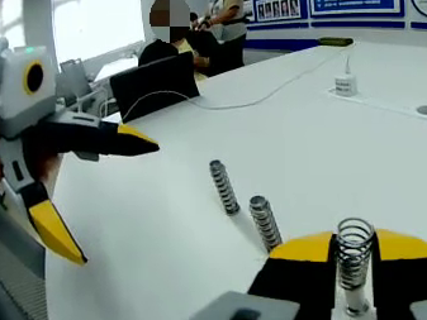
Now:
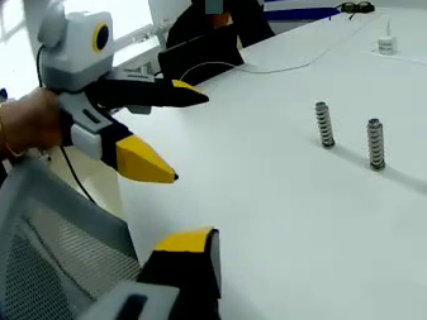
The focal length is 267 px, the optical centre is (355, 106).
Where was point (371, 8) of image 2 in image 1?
[350, 42]
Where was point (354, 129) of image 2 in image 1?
[269, 192]
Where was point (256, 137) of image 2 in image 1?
[171, 185]
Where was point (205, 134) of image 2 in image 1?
[132, 173]
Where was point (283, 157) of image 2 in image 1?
[185, 216]
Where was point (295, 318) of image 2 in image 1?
out of view
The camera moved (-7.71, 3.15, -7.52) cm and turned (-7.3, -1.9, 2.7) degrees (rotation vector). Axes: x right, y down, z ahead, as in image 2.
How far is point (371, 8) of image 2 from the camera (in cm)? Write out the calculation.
Match in image 1: (350, 42)
Lens distortion: too large to triangulate
Depth by eye ≈ 115.0 cm
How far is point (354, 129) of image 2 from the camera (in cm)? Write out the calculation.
Match in image 1: (269, 192)
Lens distortion: too large to triangulate
Depth by eye ≈ 35.1 cm
